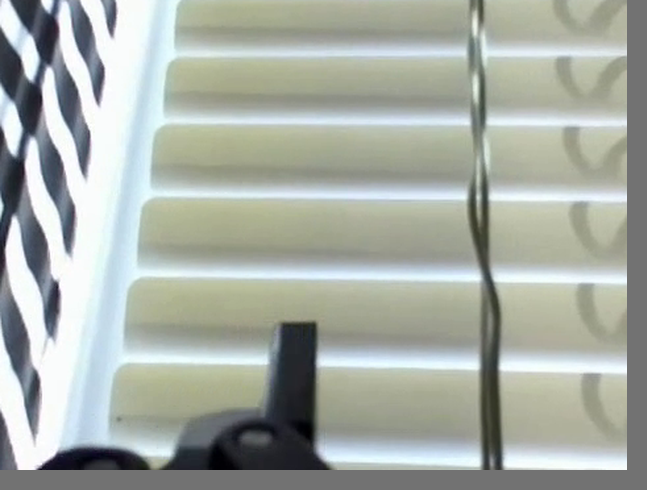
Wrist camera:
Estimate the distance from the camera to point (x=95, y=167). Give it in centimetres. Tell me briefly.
24.3cm or so.
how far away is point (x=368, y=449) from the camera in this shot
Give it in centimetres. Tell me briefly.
20.8cm or so.
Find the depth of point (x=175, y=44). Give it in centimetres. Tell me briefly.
Close to 26.9cm.
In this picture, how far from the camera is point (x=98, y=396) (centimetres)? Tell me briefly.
Approximately 21.9cm.
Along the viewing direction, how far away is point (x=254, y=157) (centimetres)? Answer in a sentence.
It's roughly 24.8cm from the lens.
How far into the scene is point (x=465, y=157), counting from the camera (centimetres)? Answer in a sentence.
Its depth is about 24.0cm.
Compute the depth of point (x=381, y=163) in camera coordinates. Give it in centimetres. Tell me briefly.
About 24.3cm.
